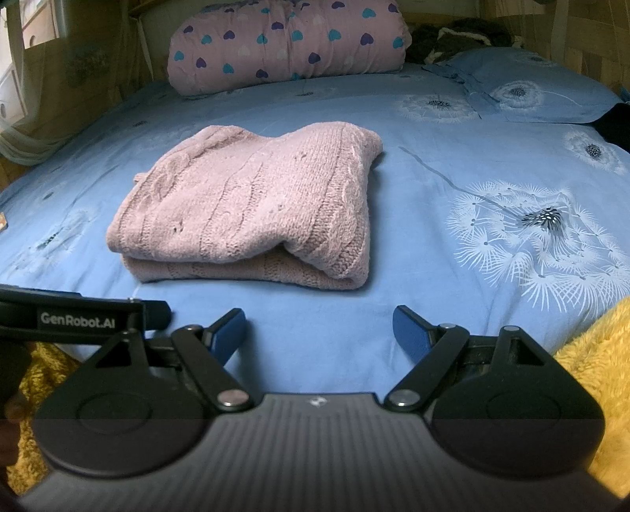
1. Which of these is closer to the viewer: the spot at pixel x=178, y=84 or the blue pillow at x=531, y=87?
The blue pillow at x=531, y=87.
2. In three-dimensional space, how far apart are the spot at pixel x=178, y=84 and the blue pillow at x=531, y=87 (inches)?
44.2 inches.
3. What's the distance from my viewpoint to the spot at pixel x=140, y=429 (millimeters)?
40 millimeters.
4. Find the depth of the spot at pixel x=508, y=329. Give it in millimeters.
80 millimeters.
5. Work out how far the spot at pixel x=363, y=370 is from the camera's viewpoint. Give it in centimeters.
13.8 centimeters.
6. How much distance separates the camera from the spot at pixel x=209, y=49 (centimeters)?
80.2 centimeters.
